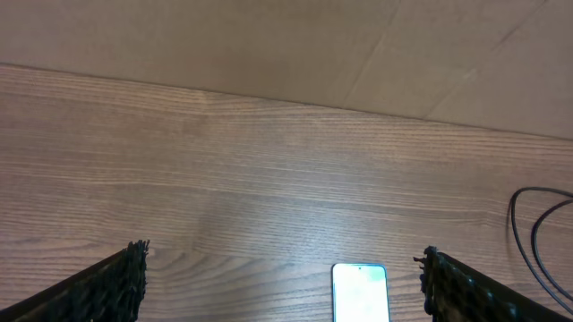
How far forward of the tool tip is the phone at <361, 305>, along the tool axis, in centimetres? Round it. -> 19 centimetres
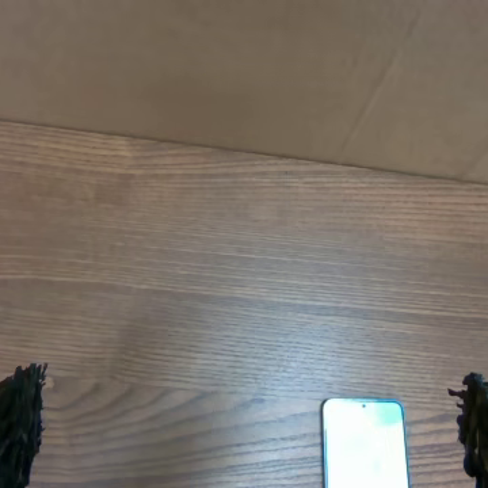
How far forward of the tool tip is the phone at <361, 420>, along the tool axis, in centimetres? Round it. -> 22 centimetres
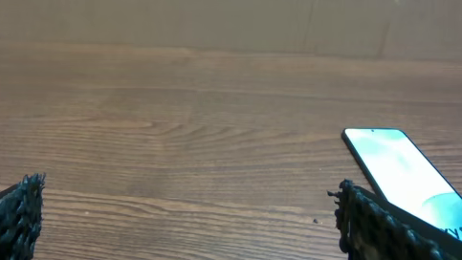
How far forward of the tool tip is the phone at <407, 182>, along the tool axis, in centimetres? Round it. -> 17 centimetres
